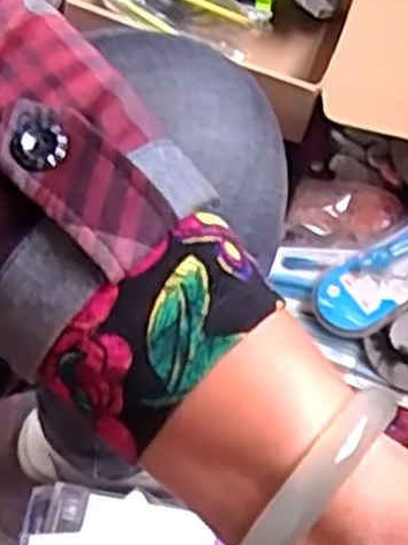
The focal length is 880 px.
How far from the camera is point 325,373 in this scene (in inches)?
11.15

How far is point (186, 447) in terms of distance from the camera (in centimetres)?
28.5

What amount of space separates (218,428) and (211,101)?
154mm

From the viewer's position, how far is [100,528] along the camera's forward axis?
0.673 m

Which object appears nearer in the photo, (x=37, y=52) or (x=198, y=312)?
(x=198, y=312)

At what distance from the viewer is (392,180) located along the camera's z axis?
865mm

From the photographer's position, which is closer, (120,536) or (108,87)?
(108,87)

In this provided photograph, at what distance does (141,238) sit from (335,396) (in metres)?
0.079

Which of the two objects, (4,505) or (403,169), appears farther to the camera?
(403,169)

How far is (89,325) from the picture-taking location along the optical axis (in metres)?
0.287

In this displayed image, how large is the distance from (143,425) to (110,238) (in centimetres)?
6.1

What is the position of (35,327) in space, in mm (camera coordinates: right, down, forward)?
(-55, 17, 293)

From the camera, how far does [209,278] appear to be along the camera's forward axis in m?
0.287

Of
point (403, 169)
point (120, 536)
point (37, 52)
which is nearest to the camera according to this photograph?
point (37, 52)

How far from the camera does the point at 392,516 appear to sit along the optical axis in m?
0.258

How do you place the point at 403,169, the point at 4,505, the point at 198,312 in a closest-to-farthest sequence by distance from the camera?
the point at 198,312
the point at 4,505
the point at 403,169

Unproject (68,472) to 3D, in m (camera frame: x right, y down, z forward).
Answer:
(-0.105, 0.153, 0.705)

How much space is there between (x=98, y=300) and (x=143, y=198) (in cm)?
3.6

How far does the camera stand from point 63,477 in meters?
0.703

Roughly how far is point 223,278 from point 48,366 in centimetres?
6.7

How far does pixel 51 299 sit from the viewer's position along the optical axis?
0.289 metres

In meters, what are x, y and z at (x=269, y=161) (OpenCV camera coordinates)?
(0.029, -0.050, 0.390)

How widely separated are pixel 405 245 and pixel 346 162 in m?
0.113
